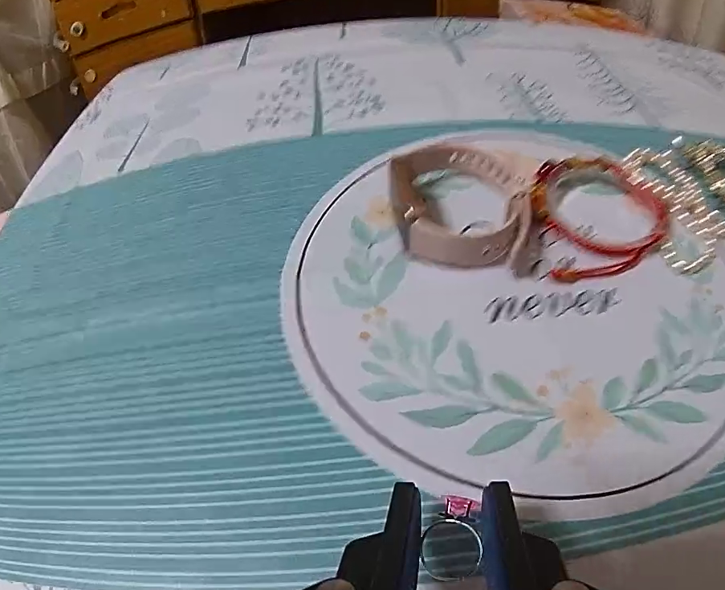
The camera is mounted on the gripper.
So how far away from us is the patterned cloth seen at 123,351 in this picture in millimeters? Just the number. 185
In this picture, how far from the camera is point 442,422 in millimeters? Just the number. 149
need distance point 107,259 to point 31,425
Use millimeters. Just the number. 89
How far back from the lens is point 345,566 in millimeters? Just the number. 84
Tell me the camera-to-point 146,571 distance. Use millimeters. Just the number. 127
